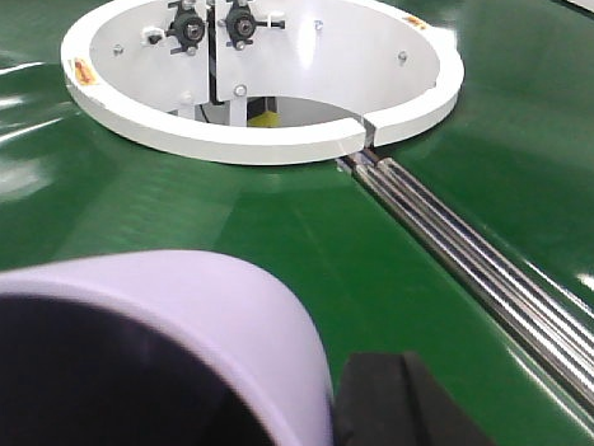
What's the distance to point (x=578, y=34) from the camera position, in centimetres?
131.3 cm
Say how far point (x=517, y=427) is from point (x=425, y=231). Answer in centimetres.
27.0 cm
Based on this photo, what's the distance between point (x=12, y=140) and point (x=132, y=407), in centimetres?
75.7 cm
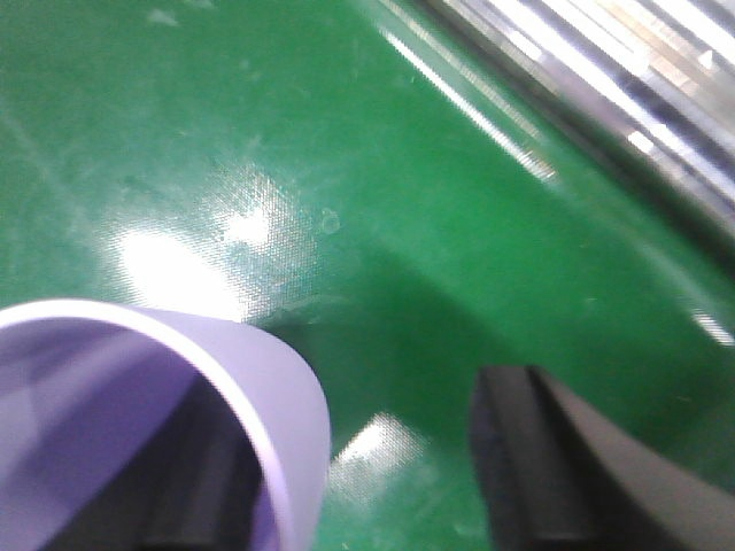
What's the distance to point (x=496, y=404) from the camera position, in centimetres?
10.0 cm
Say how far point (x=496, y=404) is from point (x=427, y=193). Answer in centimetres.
10.3 cm
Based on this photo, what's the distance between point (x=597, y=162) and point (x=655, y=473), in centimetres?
13.2 cm
